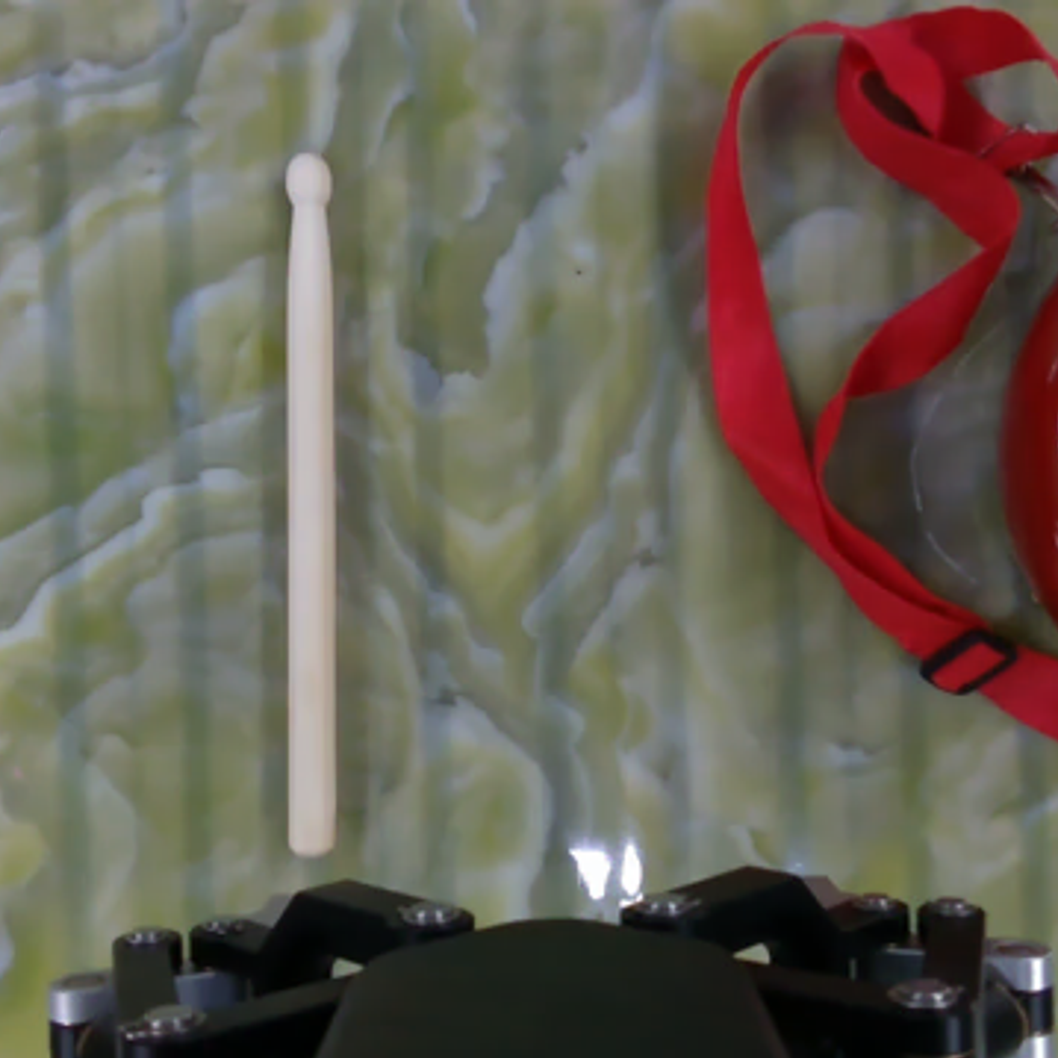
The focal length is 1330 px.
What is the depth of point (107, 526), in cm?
44.4
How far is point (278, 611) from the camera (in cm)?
44.6
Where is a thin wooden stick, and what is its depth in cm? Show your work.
Position in the image: (305, 178)
Edges: (310, 154), (310, 856)
Apparent size = 856 - 154 = 702 px
Actual size ≈ 22.9 cm
Distance from the camera = focal length * actual size / apparent size = 1330 * 22.9 / 702 = 43.4 cm
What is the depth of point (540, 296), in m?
0.446
